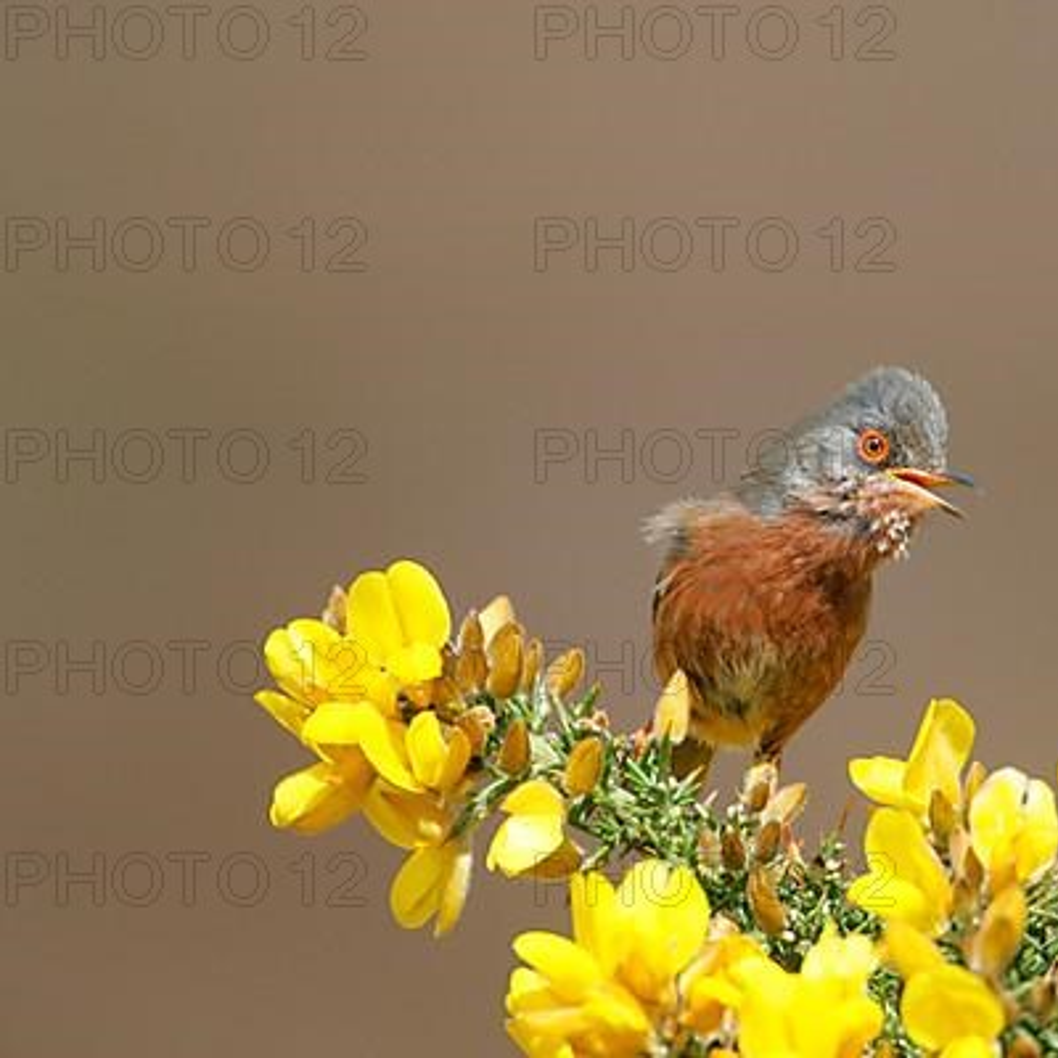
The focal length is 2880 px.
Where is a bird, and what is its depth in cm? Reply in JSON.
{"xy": [794, 564], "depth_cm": 49.9}
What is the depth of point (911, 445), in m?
0.504
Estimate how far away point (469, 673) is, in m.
0.278
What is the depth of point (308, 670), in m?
0.276
